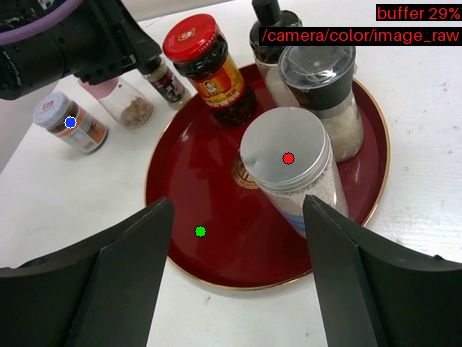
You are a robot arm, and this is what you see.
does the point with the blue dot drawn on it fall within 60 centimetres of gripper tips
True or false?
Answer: True.
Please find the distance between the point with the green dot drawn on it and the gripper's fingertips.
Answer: 22.7 centimetres.
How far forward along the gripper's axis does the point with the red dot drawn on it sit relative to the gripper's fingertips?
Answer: 4.3 centimetres.
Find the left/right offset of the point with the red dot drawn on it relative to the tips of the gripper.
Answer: Right: 3.0 centimetres.
